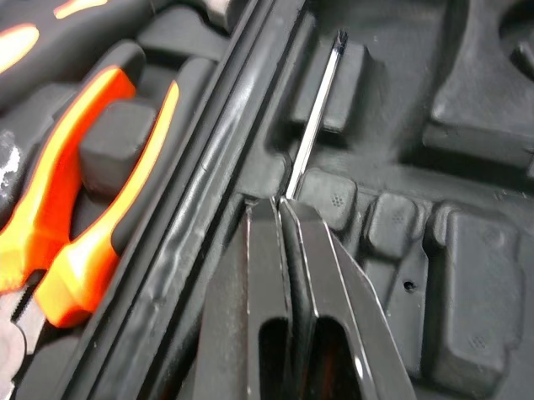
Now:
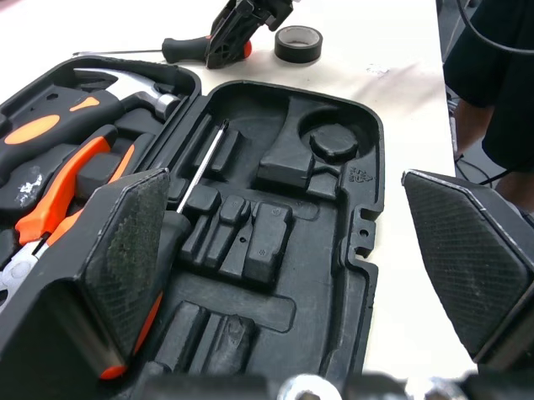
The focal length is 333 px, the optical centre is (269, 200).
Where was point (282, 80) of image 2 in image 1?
out of view
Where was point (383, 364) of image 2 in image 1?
out of view
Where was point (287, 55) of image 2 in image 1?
out of view
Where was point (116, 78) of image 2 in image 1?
out of view
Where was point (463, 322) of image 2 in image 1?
on the gripper
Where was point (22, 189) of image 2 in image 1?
out of view
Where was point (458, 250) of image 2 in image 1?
on the gripper
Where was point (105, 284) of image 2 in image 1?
on the gripper
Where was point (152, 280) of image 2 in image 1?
on the gripper
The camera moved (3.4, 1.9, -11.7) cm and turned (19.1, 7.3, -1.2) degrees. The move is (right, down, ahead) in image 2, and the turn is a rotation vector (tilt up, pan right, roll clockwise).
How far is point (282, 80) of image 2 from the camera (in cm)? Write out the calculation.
Same point in image 1: out of view, so can't triangulate
Depth: about 36.3 cm
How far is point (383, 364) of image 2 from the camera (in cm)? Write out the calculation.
Same point in image 1: out of view, so can't triangulate
Depth: about 17.8 cm
